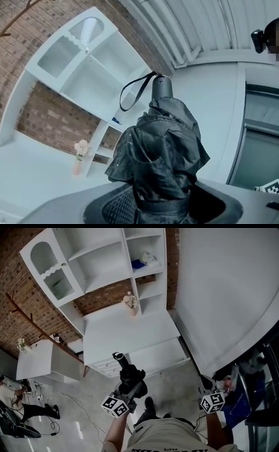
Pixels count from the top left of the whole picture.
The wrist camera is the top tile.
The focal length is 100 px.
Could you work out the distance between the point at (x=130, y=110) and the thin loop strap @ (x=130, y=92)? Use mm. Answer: 304 mm.
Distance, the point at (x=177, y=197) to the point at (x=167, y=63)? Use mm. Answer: 1850 mm.
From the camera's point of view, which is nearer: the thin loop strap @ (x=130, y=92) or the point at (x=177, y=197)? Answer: The point at (x=177, y=197).
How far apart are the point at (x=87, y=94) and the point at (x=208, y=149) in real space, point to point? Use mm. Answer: 1190 mm.
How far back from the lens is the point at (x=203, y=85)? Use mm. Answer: 1109 mm.
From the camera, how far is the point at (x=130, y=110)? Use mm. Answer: 1144 mm.
